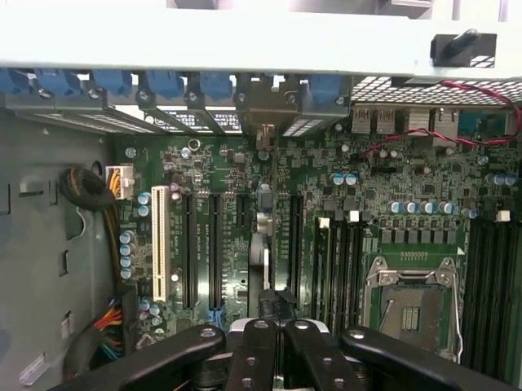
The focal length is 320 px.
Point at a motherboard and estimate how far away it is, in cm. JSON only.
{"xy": [367, 230], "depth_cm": 25.0}
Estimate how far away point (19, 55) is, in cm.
9.0
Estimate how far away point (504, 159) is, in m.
0.248
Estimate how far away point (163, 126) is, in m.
0.197
